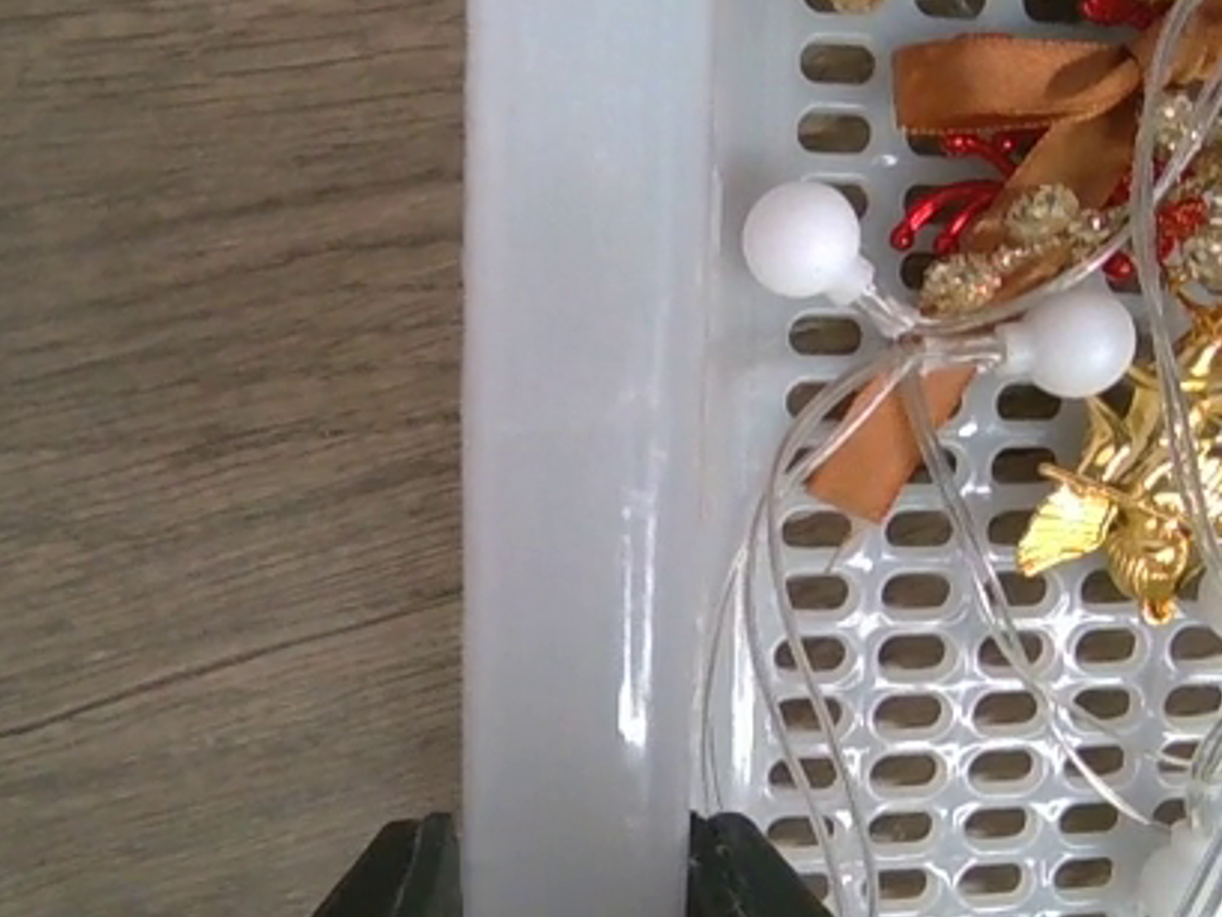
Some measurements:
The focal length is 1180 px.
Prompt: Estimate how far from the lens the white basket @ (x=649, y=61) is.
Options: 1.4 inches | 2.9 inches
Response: 2.9 inches

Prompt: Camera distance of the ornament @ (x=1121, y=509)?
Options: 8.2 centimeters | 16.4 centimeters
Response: 16.4 centimeters

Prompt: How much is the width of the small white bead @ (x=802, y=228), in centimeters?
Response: 1.5 centimeters

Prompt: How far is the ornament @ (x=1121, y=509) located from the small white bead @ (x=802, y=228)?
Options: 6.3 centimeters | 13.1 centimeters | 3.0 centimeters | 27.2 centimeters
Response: 6.3 centimeters

